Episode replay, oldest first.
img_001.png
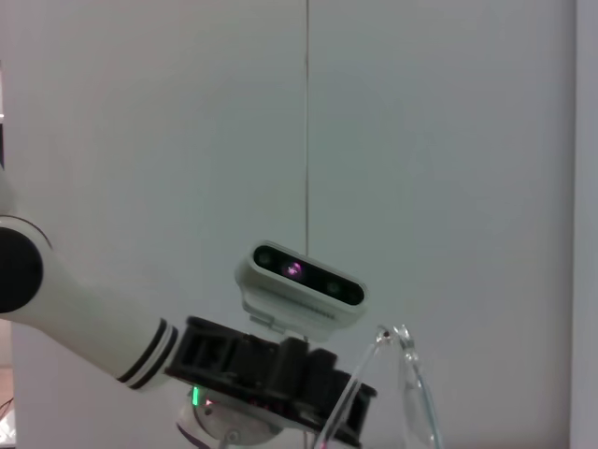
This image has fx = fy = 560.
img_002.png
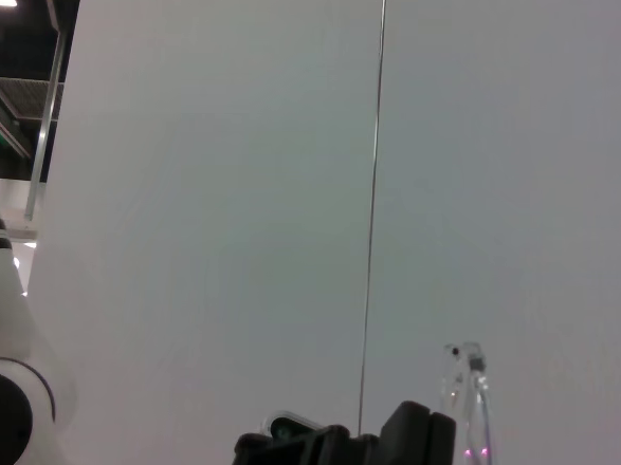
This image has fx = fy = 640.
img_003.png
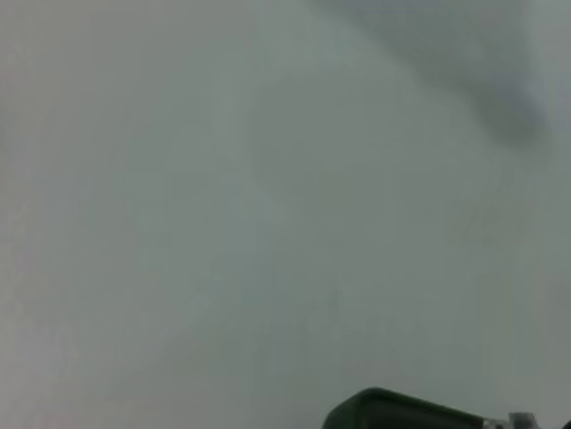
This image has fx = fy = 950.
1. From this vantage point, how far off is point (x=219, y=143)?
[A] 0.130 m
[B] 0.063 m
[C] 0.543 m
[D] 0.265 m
[D]
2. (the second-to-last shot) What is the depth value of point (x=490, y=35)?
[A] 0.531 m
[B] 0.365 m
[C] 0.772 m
[C]
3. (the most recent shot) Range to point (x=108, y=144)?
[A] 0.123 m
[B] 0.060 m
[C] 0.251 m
[C]
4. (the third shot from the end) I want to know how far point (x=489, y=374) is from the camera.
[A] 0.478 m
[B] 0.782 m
[B]
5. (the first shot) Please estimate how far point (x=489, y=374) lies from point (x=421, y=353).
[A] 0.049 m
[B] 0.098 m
[B]
